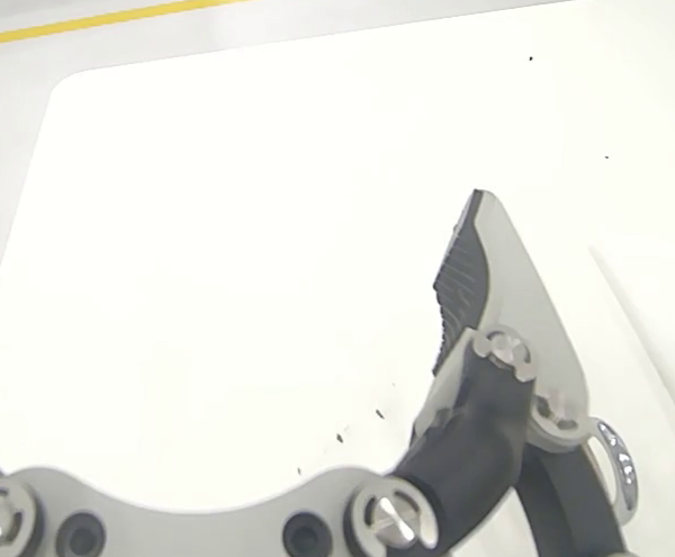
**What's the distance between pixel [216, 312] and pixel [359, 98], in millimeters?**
213 mm.

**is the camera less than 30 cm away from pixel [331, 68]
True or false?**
False.

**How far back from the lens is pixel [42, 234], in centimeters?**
34.4 cm.

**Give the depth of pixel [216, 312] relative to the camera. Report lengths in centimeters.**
32.0 cm.

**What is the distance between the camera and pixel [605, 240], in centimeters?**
35.4 cm.

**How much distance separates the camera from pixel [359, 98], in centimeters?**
42.5 cm.

